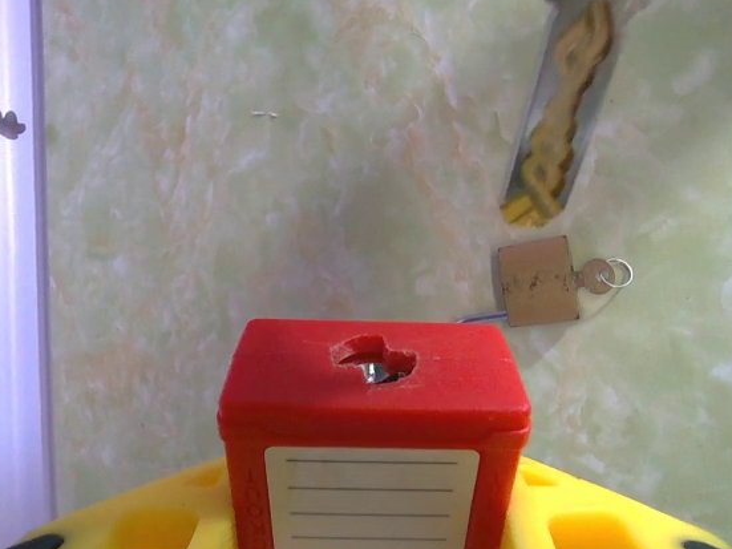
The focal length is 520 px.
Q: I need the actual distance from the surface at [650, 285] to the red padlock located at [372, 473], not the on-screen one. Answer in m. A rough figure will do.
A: They're about 0.27 m apart.
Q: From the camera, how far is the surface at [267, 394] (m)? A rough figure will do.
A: Looks like 0.06 m.
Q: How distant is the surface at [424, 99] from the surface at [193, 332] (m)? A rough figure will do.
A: Estimated: 0.27 m.
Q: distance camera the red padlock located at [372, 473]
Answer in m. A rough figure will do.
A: Depth: 0.07 m.
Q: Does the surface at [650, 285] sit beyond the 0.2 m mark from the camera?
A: Yes
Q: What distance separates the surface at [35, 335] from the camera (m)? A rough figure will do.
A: Roughly 0.57 m from the viewpoint.
